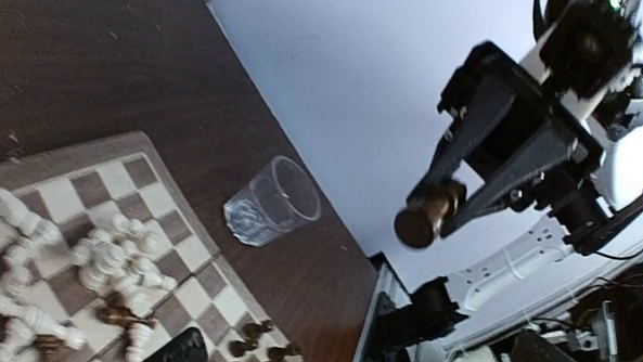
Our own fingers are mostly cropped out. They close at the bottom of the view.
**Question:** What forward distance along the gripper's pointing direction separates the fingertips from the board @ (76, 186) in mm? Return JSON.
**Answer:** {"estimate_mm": 133}

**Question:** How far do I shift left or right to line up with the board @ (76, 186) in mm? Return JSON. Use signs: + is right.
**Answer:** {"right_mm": -219}

